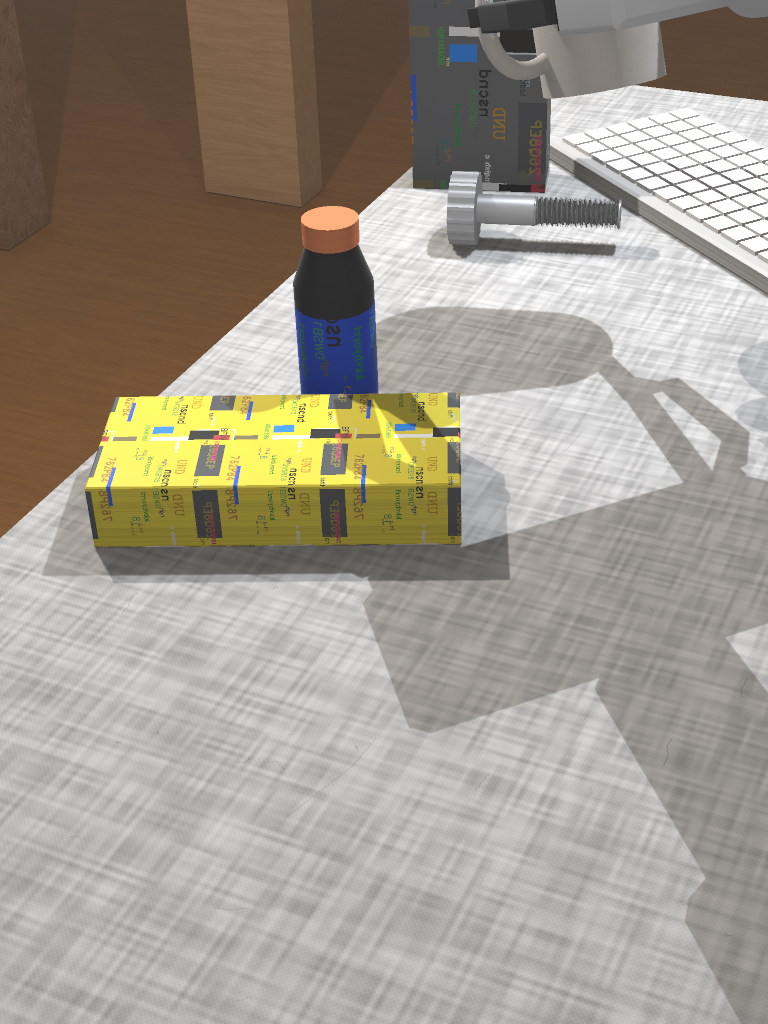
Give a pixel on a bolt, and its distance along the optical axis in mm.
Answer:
(515,210), 1045 mm

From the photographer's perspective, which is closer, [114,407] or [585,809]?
[585,809]

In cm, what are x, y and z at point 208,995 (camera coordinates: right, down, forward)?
(-6.2, 17.2, 56.9)

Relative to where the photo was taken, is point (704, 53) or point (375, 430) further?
point (704, 53)

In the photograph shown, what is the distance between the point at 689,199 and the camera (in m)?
1.075

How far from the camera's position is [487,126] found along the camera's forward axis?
1112 mm

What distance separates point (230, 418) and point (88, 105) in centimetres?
256.1

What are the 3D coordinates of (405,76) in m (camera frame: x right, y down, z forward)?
(0.044, -0.896, 3.288)

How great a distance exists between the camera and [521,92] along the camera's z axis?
1094 millimetres

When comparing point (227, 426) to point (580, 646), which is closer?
point (580, 646)

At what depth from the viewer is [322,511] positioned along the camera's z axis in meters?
0.779

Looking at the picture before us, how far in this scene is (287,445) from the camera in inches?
31.53

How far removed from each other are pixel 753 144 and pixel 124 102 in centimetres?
228.5

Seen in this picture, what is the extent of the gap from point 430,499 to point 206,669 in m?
0.139

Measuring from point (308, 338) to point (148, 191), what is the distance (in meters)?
2.089

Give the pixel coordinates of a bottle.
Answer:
[334, 306]

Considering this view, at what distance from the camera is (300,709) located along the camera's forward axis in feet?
2.272

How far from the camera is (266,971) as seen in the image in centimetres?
57.7

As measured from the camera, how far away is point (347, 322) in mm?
839
